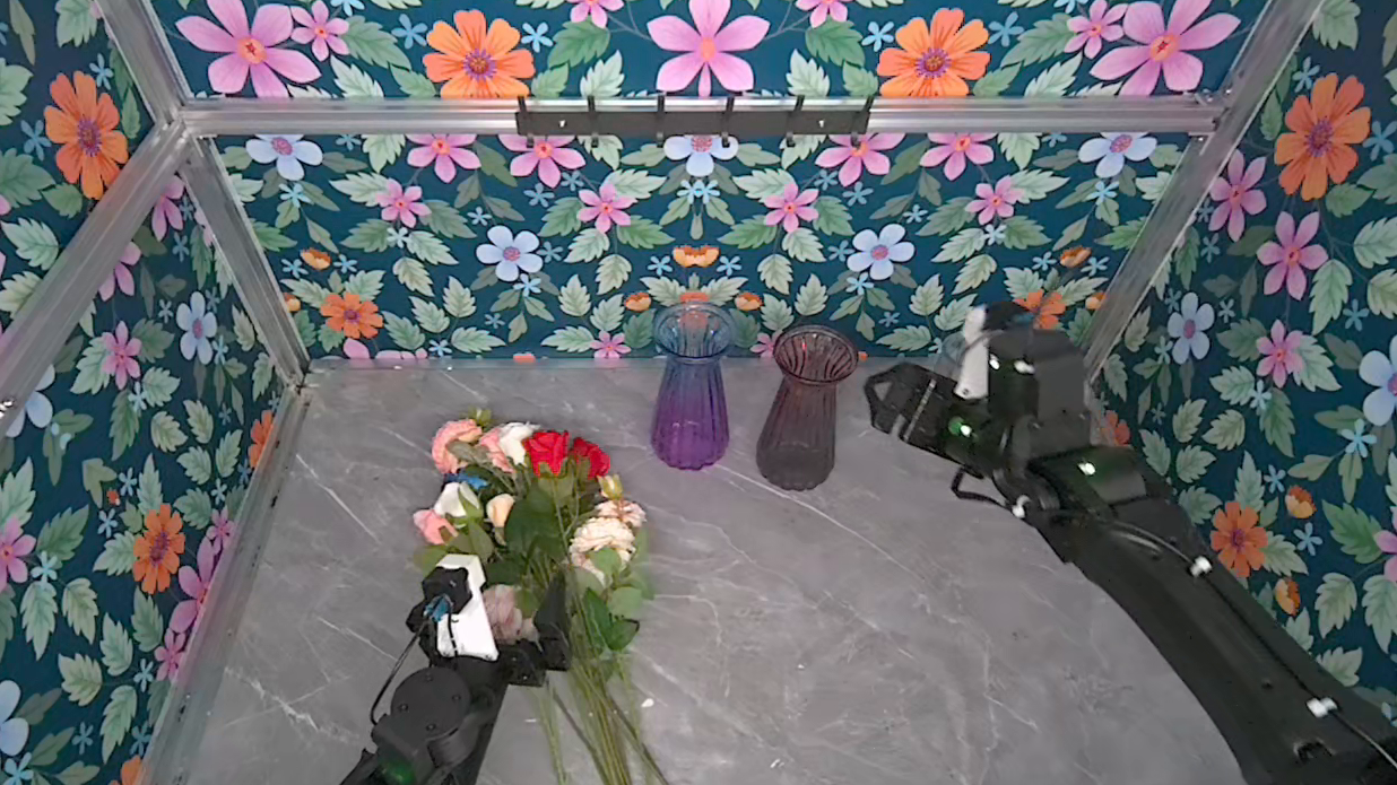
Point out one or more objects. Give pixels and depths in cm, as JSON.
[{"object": "purple blue glass vase", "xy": [690, 401], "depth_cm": 99.8}]
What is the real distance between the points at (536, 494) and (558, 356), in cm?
32.3
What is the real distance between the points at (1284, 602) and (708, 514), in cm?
64.0
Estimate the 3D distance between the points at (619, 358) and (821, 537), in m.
0.415
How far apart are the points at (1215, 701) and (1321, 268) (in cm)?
59.9
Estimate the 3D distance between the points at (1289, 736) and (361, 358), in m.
1.161
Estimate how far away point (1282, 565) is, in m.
0.898
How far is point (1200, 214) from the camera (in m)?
1.018
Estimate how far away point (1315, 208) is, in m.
0.844
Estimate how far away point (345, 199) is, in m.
1.049
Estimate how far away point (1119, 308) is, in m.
1.155
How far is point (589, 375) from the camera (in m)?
1.214
